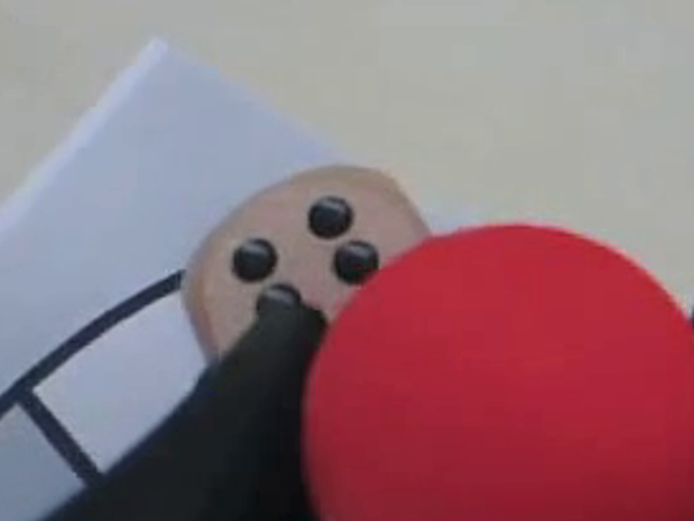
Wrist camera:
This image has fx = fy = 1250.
For this image, determine the depth of the surface at [130, 97]. -> approximately 19 centimeters
What depth does the camera see the surface at [3, 128] at? -> approximately 19 centimeters
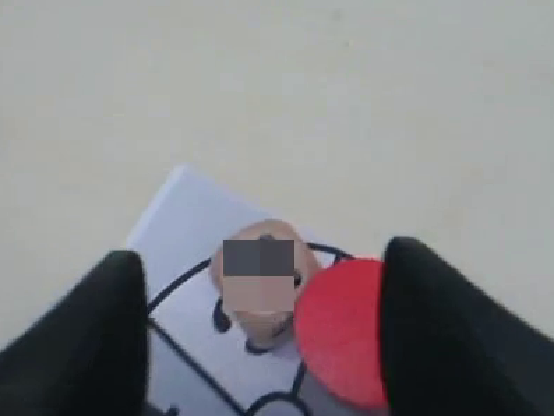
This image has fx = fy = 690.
For this image, determine the depth of the surface at [205, 217]. -> approximately 24 centimeters
What depth does the camera see the surface at [59, 313] at? -> approximately 9 centimeters
